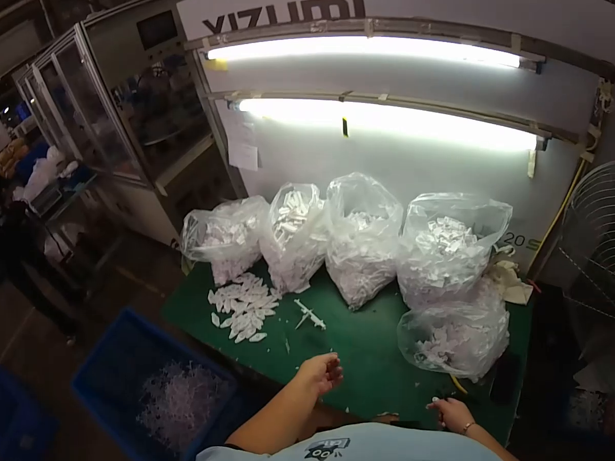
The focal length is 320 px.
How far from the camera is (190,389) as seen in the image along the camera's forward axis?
48.91 inches

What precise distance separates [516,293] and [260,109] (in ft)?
3.257

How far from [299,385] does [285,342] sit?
0.384 meters

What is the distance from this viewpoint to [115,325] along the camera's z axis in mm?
1460

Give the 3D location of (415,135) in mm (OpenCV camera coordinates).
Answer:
(300, -264, 812)

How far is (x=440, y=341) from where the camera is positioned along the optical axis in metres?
0.759

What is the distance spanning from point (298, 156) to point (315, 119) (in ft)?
0.552

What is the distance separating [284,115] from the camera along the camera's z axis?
0.903m

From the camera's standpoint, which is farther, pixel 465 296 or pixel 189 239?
pixel 189 239

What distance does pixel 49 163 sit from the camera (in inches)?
87.49

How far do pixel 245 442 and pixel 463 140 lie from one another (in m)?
0.914

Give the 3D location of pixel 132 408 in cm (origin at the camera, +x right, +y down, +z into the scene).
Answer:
(-103.1, 105.9, 143.6)

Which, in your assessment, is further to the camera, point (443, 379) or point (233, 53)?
point (233, 53)

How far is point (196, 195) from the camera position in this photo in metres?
1.983

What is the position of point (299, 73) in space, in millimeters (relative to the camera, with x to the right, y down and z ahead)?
(-19, -429, 786)

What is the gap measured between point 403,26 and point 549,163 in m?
0.628

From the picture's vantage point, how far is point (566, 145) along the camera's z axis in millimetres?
675

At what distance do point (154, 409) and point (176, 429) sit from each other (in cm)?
29.3

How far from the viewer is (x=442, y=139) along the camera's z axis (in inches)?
32.36

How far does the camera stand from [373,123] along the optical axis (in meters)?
0.821
